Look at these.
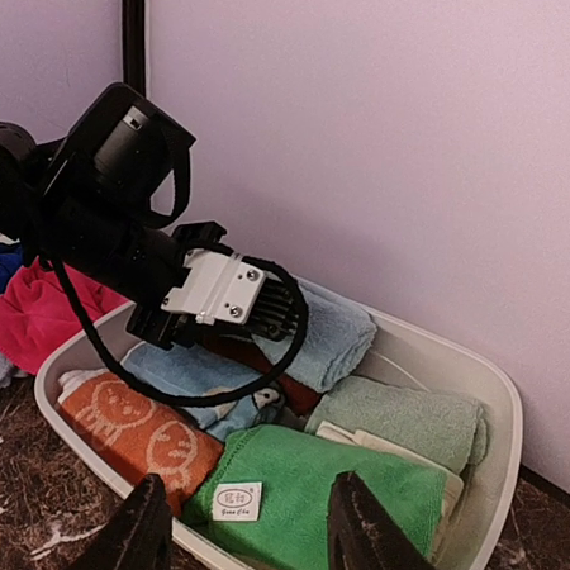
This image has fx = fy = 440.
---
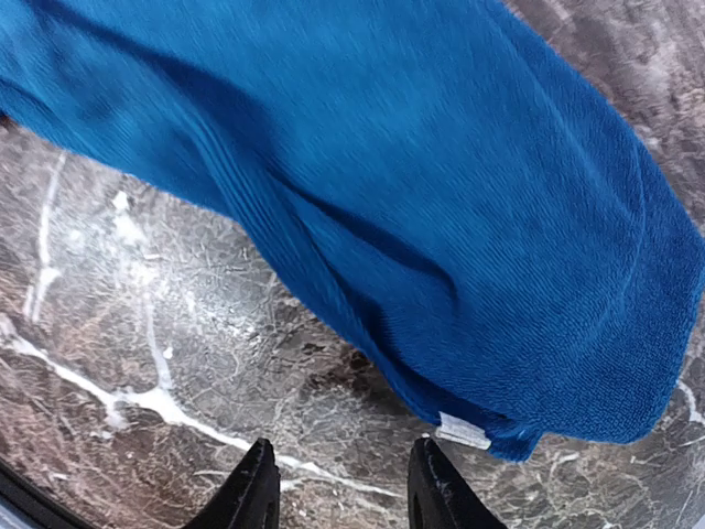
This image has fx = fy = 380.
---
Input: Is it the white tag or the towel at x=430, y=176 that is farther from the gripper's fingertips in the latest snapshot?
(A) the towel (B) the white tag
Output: (A)
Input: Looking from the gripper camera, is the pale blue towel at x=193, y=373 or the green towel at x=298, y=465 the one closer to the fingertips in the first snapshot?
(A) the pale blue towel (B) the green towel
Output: (B)
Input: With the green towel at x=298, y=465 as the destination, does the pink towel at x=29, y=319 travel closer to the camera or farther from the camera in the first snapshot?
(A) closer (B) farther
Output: (A)
